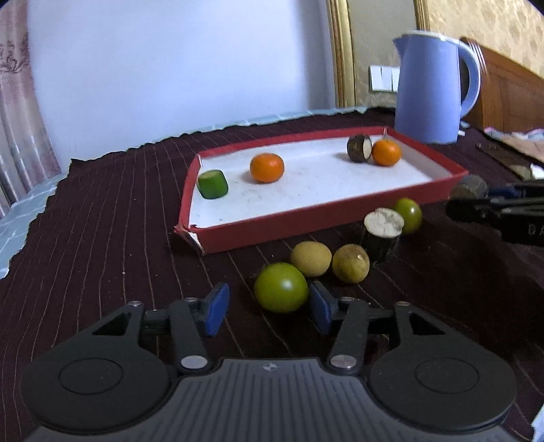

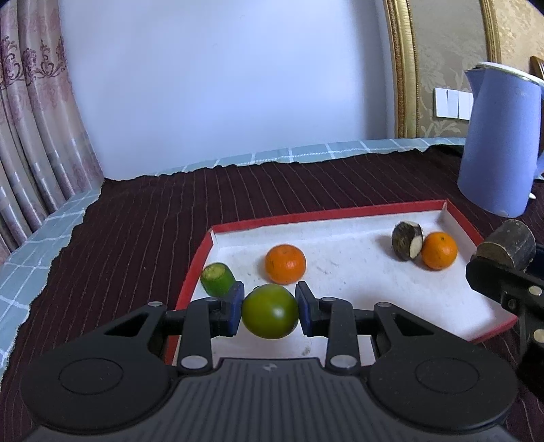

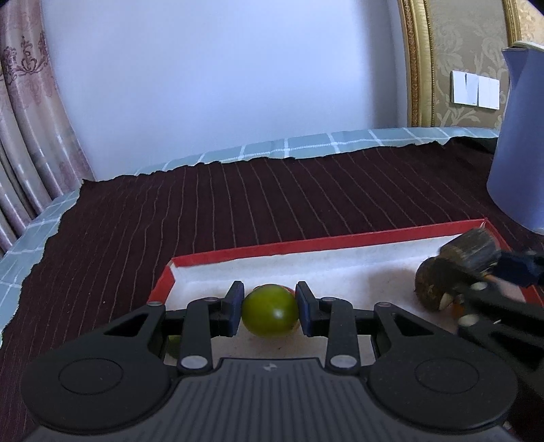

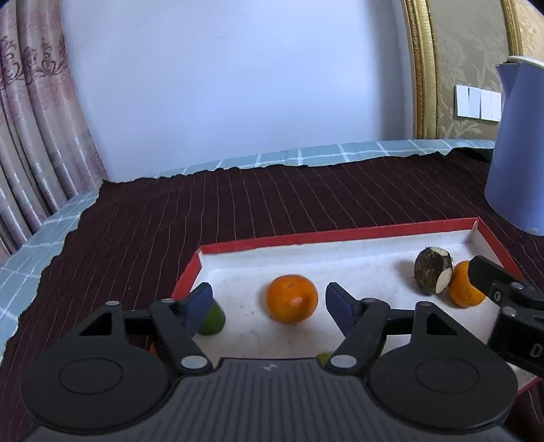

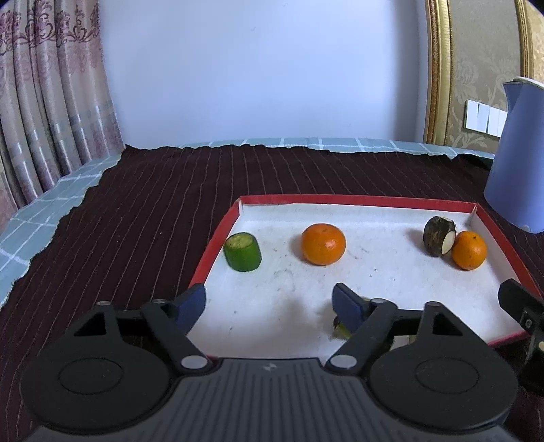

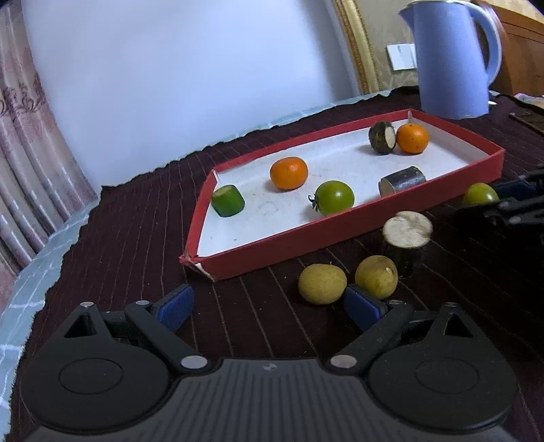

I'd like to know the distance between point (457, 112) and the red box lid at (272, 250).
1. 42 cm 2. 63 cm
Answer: 1
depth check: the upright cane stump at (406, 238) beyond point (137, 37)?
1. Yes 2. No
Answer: 2
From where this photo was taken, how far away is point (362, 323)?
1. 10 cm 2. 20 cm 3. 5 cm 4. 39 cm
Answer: 1
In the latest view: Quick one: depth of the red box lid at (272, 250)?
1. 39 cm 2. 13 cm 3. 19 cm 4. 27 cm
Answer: 3
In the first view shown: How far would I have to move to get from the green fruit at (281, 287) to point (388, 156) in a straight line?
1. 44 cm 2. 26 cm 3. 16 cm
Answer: 2
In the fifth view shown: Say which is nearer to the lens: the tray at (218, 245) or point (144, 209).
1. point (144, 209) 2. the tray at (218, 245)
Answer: 2
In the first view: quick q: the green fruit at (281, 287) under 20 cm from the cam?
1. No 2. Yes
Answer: 2
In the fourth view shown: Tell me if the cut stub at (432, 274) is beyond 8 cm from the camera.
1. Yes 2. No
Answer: 1
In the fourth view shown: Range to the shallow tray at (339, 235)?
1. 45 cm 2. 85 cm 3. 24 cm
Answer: 3
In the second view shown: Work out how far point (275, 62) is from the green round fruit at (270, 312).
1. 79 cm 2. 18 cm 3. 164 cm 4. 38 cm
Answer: 1
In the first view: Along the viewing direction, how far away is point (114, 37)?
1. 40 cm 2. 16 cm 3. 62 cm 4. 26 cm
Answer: 3
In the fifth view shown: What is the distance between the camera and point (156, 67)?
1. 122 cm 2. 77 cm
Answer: 2
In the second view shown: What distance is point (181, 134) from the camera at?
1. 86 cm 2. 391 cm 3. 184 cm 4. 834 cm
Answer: 1
